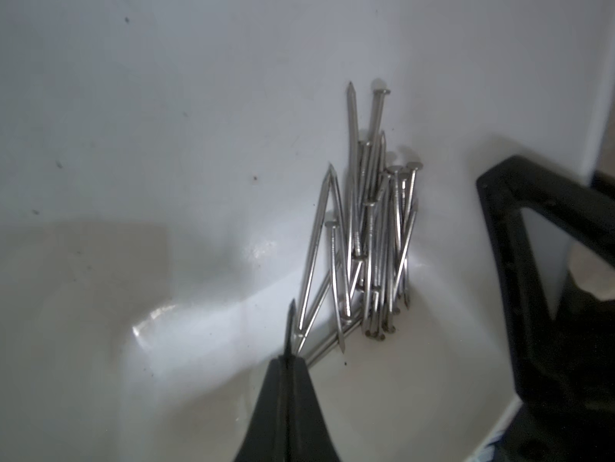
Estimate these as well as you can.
For pixel (168, 288) and the single nail at (292, 320), whose distance to the camera is larger?
a. pixel (168, 288) b. the single nail at (292, 320)
b
For pixel (501, 168) and pixel (476, 250), whose distance to the camera is larger?
a. pixel (476, 250) b. pixel (501, 168)
a
For pixel (141, 304) and pixel (331, 325), whose distance to the camera is larger?
a. pixel (141, 304) b. pixel (331, 325)
b
How far is the single nail at (292, 320) from pixel (141, 304)?
a. 7.2cm b. 4.1cm
a
Let me know the depth of pixel (208, 305).
a. 5.4cm b. 11.9cm
b
How far is pixel (314, 273) from where the picture was taken?
a. 13.2cm b. 22.6cm
a
